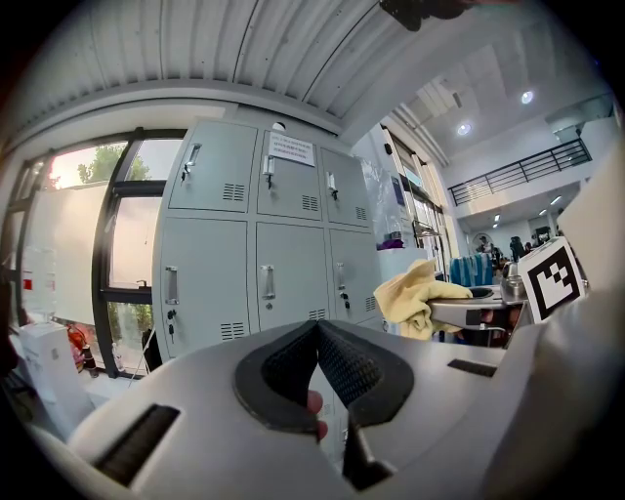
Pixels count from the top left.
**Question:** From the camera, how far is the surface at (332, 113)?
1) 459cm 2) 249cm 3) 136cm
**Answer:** 3

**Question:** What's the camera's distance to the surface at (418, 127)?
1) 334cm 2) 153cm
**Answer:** 1

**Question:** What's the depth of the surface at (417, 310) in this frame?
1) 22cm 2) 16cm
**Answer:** 2

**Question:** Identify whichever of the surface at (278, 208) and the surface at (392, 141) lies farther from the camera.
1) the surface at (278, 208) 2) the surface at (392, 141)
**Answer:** 2

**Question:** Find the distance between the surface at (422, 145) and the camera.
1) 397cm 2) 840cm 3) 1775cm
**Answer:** 1

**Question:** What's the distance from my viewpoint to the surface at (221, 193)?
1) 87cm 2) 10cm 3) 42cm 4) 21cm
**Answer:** 3

